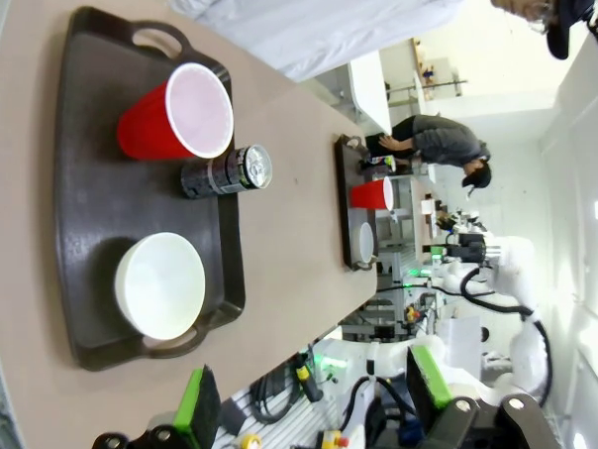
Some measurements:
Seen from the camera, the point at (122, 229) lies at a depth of 15.1 in.
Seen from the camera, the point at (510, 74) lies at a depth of 154.0 in.
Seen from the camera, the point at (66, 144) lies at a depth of 12.4 in.
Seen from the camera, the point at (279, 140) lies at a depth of 29.5 in.
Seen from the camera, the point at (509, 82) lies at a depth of 155.2 in.
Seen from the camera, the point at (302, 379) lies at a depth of 39.4 in.
